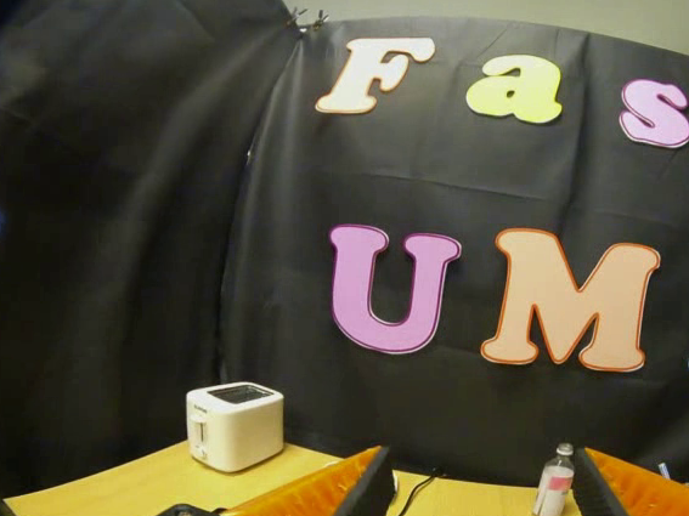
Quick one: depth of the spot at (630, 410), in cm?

61.1

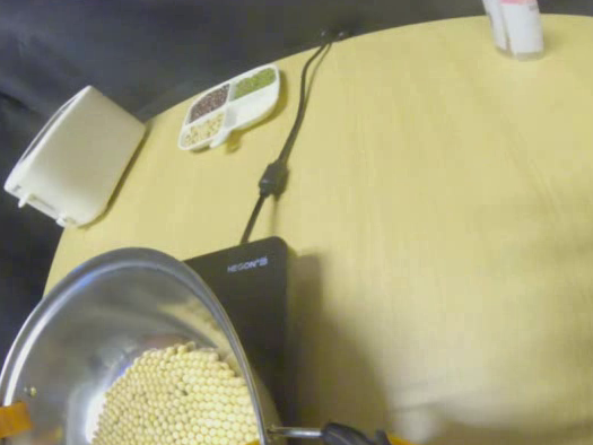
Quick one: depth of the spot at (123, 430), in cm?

20.9

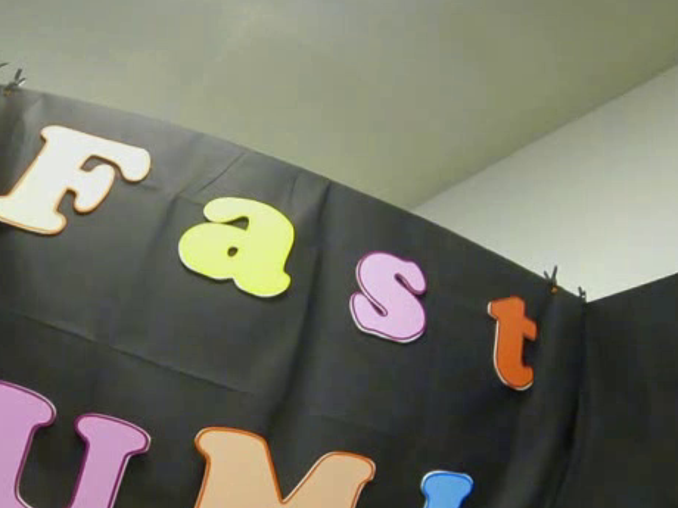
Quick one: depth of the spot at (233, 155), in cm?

105.8

